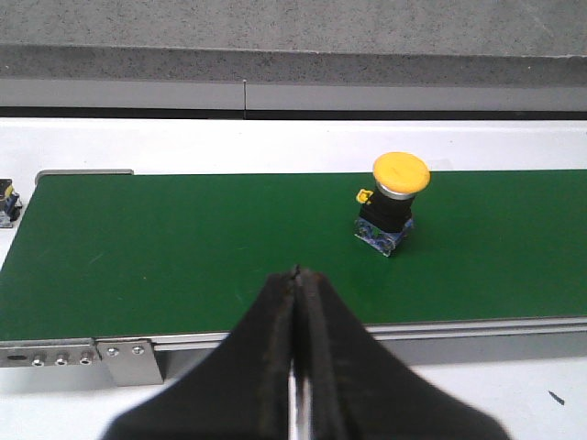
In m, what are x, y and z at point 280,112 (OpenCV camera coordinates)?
(-0.018, -0.110, 0.565)

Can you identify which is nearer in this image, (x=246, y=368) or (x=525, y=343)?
(x=246, y=368)

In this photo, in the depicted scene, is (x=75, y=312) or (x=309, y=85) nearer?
(x=75, y=312)

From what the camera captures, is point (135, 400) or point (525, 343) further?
point (525, 343)

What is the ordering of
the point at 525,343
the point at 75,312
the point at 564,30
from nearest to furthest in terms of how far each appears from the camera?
the point at 75,312
the point at 525,343
the point at 564,30

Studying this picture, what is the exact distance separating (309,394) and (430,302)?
0.252 meters

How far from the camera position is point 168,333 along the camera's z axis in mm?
291

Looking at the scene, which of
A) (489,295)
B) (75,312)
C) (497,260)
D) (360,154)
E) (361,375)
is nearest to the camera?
(361,375)

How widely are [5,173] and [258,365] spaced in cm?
49.4

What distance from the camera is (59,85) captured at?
510mm

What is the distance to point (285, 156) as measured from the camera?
514 millimetres

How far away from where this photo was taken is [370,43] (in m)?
0.509

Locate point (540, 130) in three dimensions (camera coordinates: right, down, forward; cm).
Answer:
(31.3, -8.8, 57.7)

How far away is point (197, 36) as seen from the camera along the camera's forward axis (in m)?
0.495

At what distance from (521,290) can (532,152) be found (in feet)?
0.908

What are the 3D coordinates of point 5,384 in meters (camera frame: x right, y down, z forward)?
(-0.209, 0.134, 0.327)

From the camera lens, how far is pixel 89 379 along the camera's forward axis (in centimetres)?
33.4

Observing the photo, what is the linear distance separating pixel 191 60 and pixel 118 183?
17.9 cm

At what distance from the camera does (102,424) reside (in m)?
0.314

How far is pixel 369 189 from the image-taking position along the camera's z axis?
39.2 centimetres

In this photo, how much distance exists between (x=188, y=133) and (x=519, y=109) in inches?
16.64

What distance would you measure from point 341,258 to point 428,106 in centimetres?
31.4

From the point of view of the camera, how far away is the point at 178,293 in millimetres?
311
